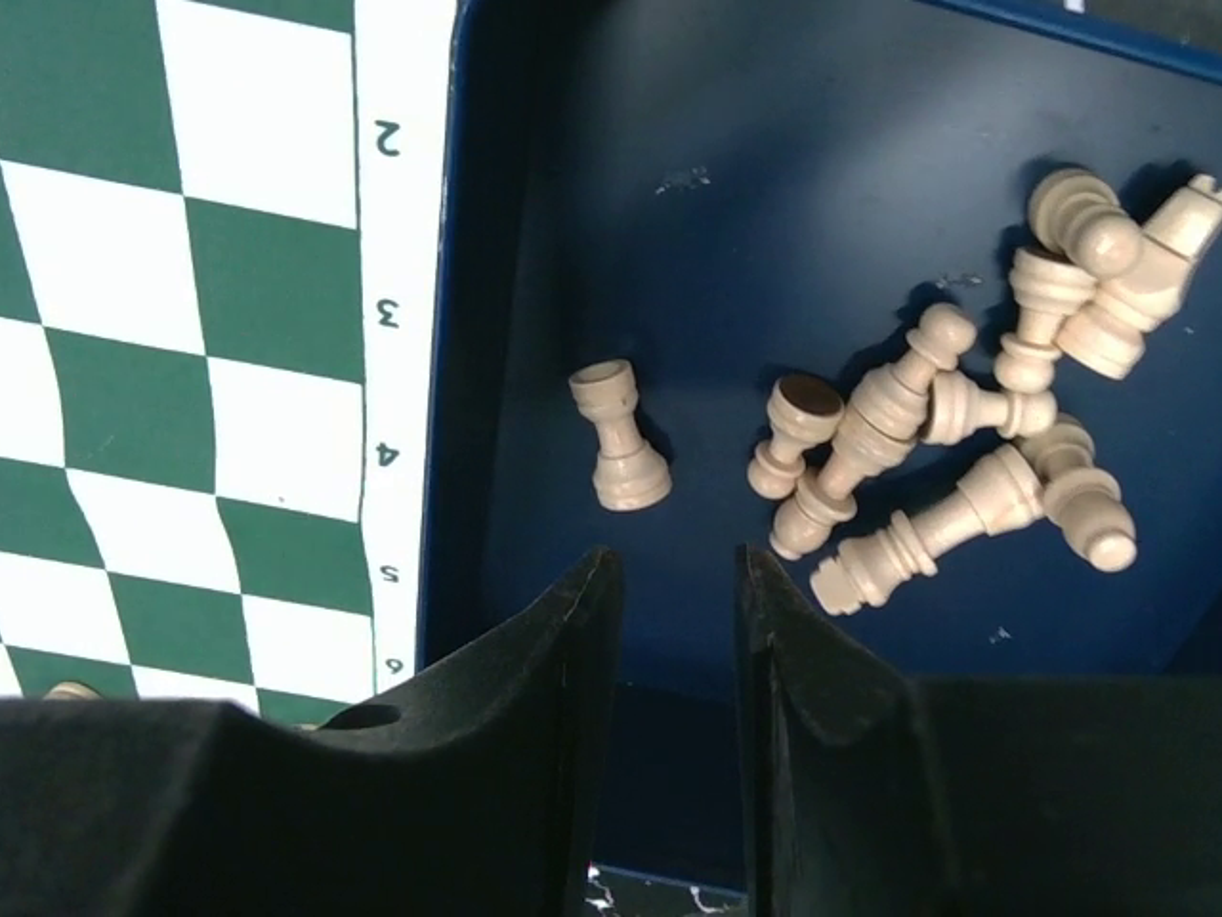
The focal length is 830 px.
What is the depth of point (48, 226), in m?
0.174
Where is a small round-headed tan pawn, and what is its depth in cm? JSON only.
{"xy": [806, 405], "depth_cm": 17.3}
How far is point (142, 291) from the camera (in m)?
0.181
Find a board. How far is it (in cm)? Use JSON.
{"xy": [176, 151], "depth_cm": 16.5}
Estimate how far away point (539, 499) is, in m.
0.204
